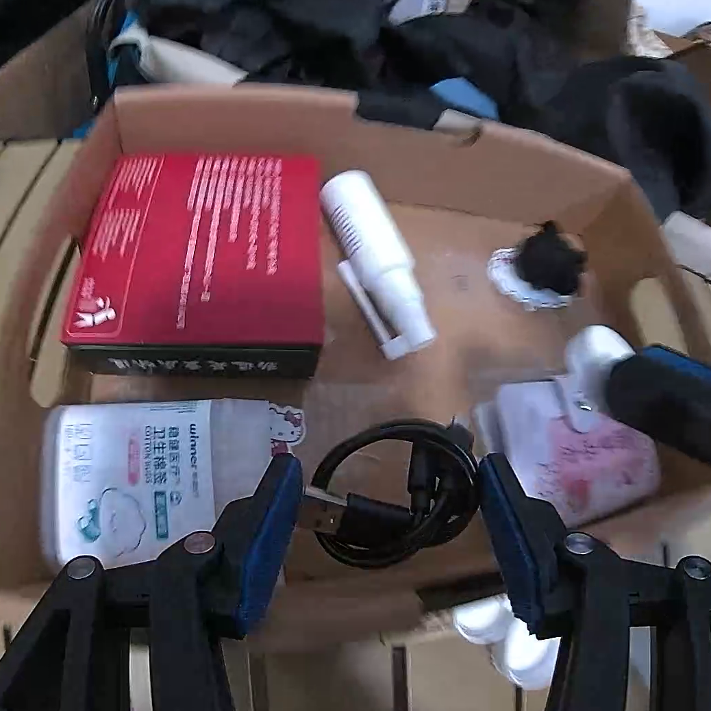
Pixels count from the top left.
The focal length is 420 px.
Q1. Which of the image's two halves, right or left, should you print if you want the white cotton-swab pack at (131, 474) in the print?
A1. left

Q2. After rotating the frame by 180°, which direction from the pink-printed pack at (583, 460), right or left, would you look to find the white cotton-swab pack at (131, 474)?
A2. right

Q3. Turn the picture a quarter turn clockwise: would the white bottle at (375, 262) be below or above the pink-printed pack at (583, 460)?
A3. above

Q4. Sliding the camera sideways to centre the cardboard box at (618, 193), which way should it move, left or right?
A4. right

Q5. If the only one of the white cotton-swab pack at (131, 474) and the pink-printed pack at (583, 460) left unmoved is the one nearest the lens, is the pink-printed pack at (583, 460) left unmoved?
A5. no

Q6. Trimming the image upward from its lower edge, which of the white bottle at (375, 262) or the white cotton-swab pack at (131, 474) is the last to be trimmed off?
A6. the white bottle

